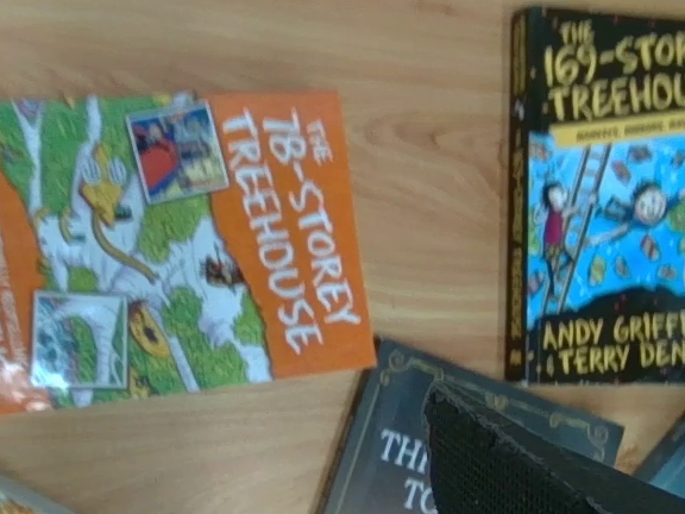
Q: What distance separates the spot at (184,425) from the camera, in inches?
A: 14.0
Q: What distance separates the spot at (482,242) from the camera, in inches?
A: 16.9
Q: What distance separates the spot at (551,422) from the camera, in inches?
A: 16.8
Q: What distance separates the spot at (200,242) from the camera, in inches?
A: 13.2
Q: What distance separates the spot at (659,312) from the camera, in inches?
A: 17.5
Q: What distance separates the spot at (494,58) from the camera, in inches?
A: 17.3
